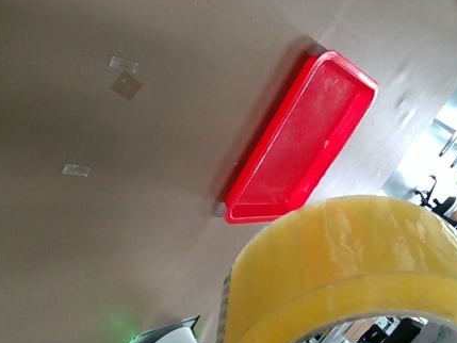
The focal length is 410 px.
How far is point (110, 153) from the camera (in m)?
0.485
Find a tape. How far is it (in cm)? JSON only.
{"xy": [349, 258], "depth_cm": 11.9}
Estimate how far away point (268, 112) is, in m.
0.663
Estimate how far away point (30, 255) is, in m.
0.497
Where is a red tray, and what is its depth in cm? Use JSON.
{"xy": [328, 98], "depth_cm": 76.9}
